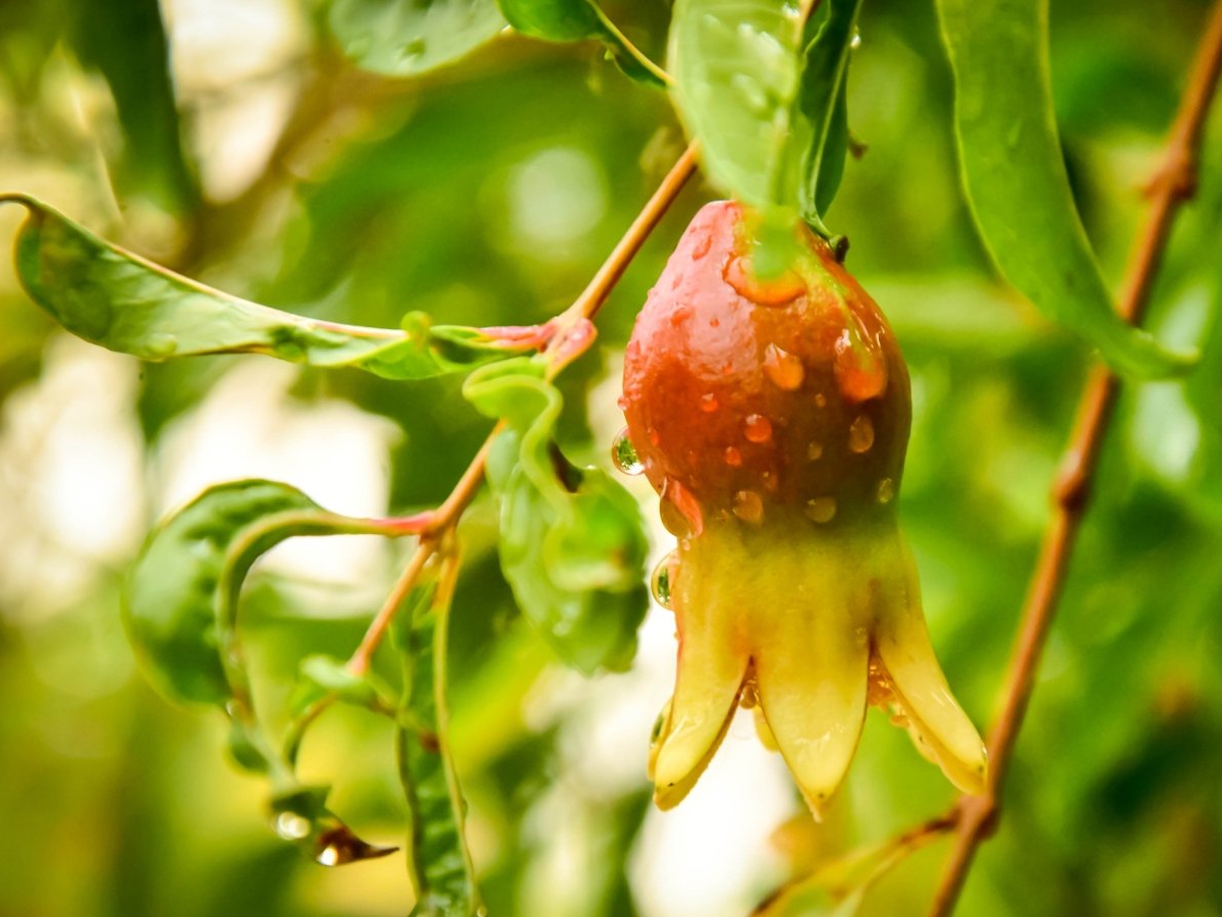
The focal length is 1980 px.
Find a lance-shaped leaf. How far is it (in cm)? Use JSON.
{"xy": [208, 634], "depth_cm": 14.3}
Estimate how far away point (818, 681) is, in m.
0.147
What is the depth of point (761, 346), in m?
0.145
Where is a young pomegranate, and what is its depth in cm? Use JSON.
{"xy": [780, 515], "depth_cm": 14.8}
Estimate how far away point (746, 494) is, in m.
0.147
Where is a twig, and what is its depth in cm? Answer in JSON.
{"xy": [568, 353], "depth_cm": 14.7}
